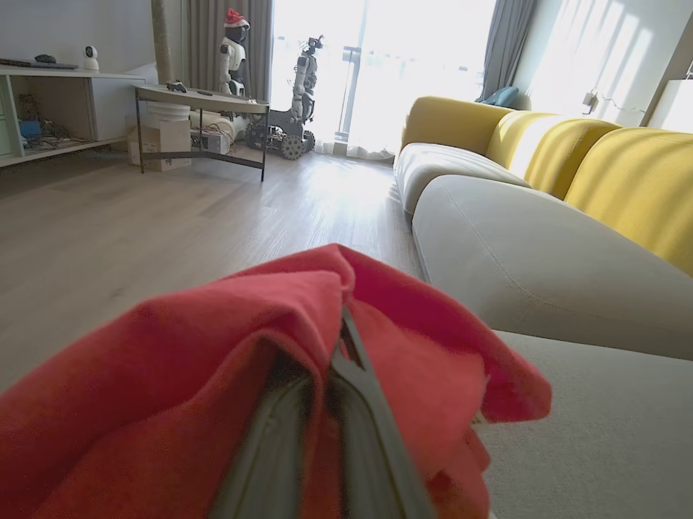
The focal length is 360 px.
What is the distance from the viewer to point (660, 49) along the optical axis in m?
1.733

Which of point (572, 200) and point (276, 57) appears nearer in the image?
point (572, 200)

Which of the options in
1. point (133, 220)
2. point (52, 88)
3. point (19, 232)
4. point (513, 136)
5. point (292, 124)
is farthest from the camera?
point (292, 124)

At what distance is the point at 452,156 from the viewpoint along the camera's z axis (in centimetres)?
206.7

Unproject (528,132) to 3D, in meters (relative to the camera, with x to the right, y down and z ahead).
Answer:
(1.029, -0.725, 2.119)

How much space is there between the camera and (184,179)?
7.077ft

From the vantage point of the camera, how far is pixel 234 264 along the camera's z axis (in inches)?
50.50

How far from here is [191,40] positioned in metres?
3.170

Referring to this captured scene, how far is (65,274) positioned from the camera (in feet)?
3.418

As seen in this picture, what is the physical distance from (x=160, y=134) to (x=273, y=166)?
937mm

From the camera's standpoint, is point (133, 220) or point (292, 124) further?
point (292, 124)

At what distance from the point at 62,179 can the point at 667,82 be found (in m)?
2.994

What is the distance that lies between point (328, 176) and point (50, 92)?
183.0 centimetres

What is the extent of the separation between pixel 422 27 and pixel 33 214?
140.27 inches

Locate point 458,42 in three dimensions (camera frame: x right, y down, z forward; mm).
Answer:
(1060, -2073, 3494)

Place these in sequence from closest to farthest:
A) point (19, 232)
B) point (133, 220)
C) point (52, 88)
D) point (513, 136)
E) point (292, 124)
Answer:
point (19, 232) → point (133, 220) → point (52, 88) → point (513, 136) → point (292, 124)

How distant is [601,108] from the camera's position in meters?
2.076

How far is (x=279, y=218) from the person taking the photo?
1.796 metres

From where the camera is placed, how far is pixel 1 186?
1.593 meters

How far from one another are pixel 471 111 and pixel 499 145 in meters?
0.373

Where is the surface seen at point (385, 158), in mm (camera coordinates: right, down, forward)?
(413, -1072, 3883)

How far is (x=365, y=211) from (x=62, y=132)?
5.795ft
